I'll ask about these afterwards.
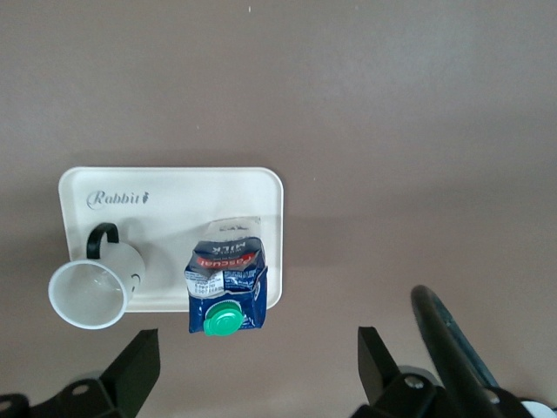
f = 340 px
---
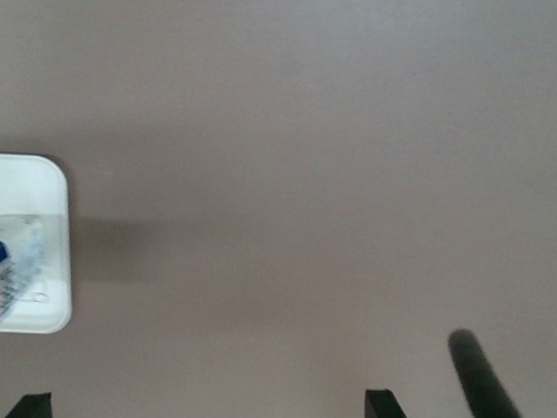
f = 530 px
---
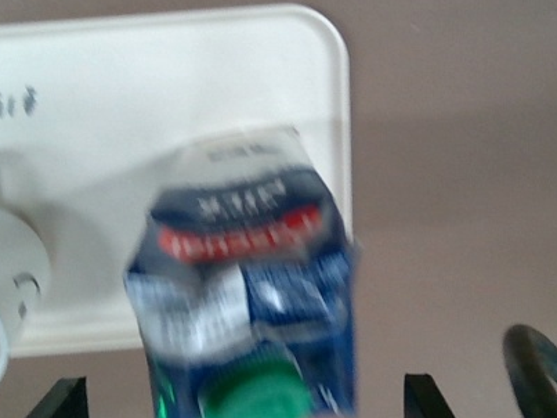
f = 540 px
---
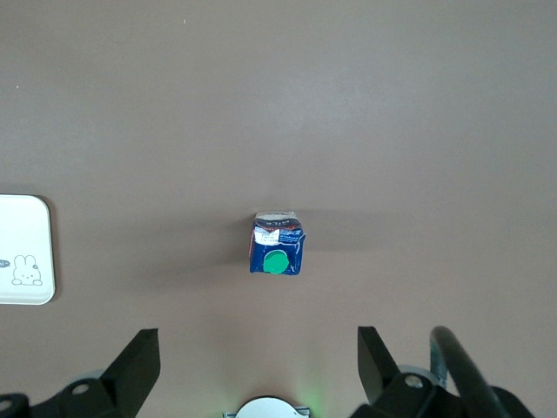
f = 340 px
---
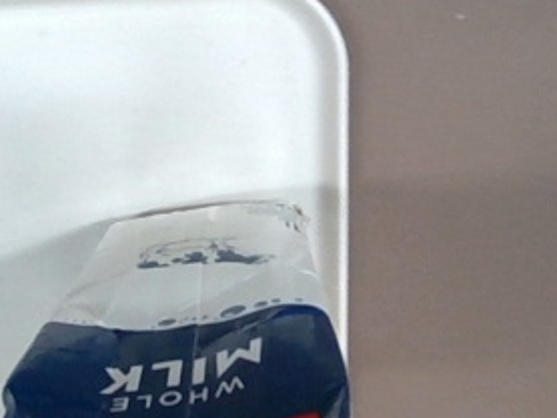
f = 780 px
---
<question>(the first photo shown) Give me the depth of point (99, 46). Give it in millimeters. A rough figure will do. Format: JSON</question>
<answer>{"estimate_mm": 421}</answer>
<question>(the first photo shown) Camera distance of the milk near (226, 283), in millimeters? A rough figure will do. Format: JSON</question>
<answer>{"estimate_mm": 295}</answer>
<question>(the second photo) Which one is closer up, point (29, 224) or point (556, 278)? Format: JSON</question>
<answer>{"estimate": "point (29, 224)"}</answer>
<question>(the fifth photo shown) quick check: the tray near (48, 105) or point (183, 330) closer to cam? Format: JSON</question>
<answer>{"estimate": "point (183, 330)"}</answer>
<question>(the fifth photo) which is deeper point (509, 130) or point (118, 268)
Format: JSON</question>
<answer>{"estimate": "point (509, 130)"}</answer>
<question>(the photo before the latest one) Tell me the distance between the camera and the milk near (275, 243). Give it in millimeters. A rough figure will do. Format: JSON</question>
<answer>{"estimate_mm": 449}</answer>
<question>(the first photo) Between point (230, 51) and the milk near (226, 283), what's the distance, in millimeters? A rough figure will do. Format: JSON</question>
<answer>{"estimate_mm": 299}</answer>
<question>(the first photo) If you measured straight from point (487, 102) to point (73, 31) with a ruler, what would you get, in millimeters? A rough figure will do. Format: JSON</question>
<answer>{"estimate_mm": 549}</answer>
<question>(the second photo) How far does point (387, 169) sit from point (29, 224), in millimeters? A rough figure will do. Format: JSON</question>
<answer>{"estimate_mm": 412}</answer>
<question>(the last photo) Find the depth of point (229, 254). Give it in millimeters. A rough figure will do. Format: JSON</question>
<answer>{"estimate_mm": 231}</answer>
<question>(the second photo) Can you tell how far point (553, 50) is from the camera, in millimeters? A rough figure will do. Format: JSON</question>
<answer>{"estimate_mm": 592}</answer>
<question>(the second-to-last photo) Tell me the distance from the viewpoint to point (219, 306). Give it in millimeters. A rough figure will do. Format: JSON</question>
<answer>{"estimate_mm": 681}</answer>
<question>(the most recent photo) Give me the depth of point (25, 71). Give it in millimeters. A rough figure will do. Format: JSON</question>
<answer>{"estimate_mm": 283}</answer>
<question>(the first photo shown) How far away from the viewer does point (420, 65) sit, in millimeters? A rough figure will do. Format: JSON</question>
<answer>{"estimate_mm": 443}</answer>
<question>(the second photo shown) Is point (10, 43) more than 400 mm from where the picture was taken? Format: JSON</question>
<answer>{"estimate": true}</answer>
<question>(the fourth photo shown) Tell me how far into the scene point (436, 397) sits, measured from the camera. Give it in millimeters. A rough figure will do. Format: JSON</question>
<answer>{"estimate_mm": 99}</answer>
